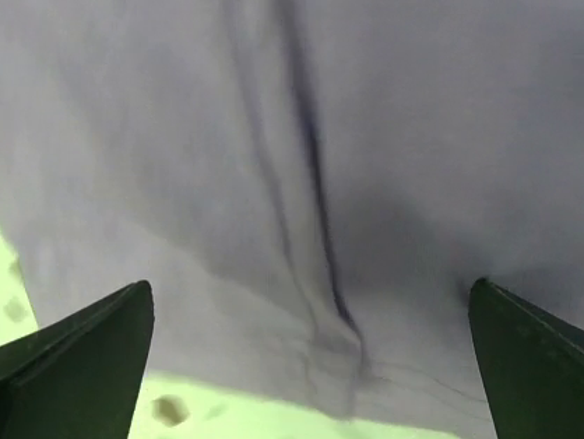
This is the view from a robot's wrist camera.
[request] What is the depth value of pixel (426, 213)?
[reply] 14.0 cm
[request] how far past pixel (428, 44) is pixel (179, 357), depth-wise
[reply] 9.1 cm
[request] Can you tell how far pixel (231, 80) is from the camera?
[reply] 13.9 cm
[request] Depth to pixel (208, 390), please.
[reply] 21.4 cm
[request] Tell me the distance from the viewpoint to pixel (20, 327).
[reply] 23.5 cm
